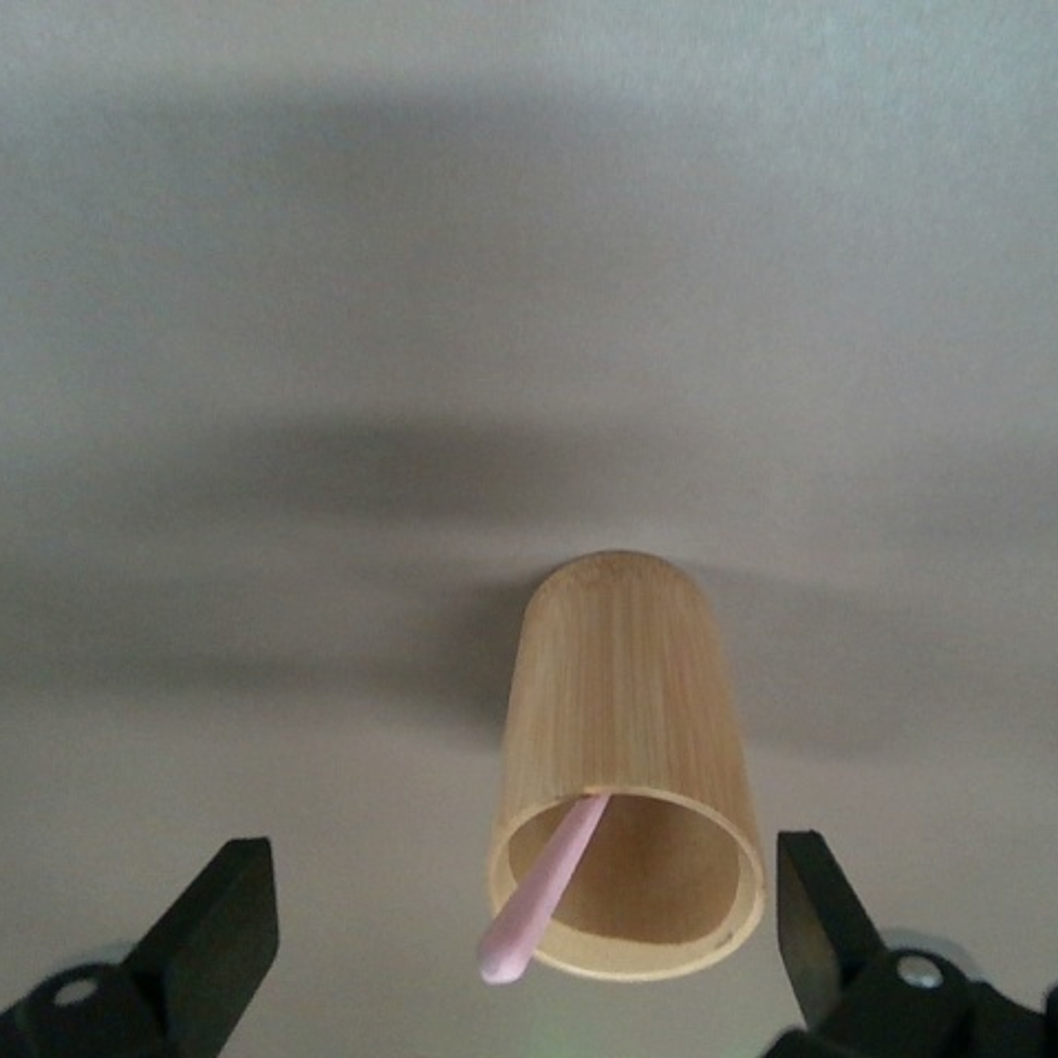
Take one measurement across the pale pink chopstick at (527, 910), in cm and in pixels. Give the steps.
Physical size ≈ 5.7 cm
Edge pixels: (487, 983), (592, 794)
Size in pixels = √((592 − 487)² + (983 − 794)²) = 216 px
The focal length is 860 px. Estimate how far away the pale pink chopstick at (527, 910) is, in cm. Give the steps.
Distance from the camera = focal length × physical size / size in pixels = 860 × 5.7 / 216 = 22.7 cm
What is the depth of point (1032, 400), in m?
0.294
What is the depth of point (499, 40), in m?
0.248
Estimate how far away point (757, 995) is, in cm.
45.9
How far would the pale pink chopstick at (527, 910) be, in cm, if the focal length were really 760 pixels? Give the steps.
Distance from the camera = focal length × physical size / size in pixels = 760 × 5.7 / 216 = 20.1 cm
